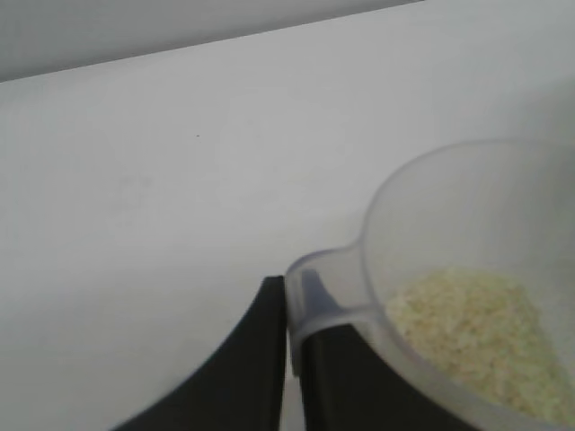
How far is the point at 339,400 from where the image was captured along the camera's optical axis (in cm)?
6.9

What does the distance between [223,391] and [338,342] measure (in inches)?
1.01

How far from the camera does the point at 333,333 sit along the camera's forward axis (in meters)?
0.091

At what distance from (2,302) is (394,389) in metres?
0.214

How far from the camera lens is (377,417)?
6.3 cm

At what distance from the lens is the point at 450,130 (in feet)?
0.974

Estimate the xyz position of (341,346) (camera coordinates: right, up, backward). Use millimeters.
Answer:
(9, -26, -86)

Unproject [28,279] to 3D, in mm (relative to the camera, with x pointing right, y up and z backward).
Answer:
(-130, -37, -230)

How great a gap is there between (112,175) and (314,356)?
234 mm

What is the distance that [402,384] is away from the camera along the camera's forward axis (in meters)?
0.074

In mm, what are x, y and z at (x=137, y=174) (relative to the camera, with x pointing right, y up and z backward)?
(-94, 18, -281)

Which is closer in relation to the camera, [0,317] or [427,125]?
[0,317]

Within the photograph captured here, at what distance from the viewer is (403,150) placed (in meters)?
0.285

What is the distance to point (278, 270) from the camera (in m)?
0.225

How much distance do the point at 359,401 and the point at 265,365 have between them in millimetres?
18

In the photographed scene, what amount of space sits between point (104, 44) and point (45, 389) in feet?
0.924

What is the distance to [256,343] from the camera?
3.41 inches

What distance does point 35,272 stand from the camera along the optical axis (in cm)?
23.2
